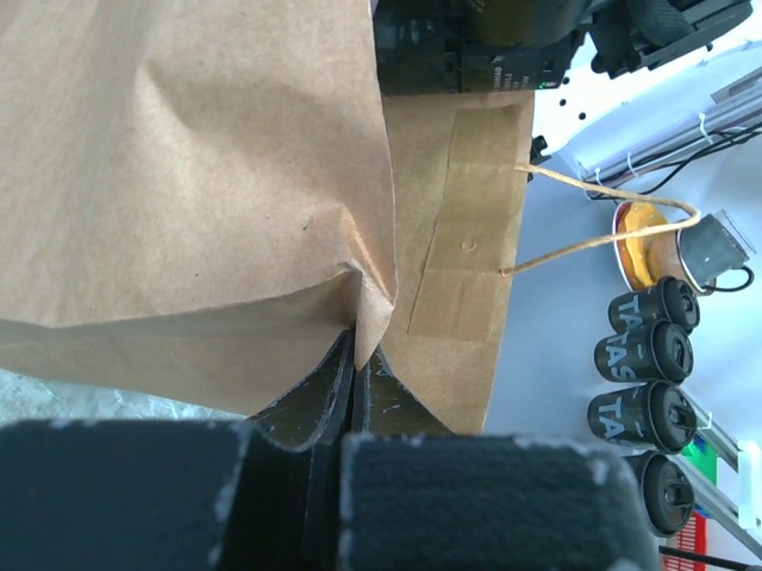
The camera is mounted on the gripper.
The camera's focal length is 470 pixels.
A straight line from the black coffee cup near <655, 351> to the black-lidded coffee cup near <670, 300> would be 9.9 cm long.
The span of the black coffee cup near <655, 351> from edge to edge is 7.3 cm.
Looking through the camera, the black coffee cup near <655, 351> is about 59.7 cm away.
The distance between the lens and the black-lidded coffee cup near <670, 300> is 64.9 cm.
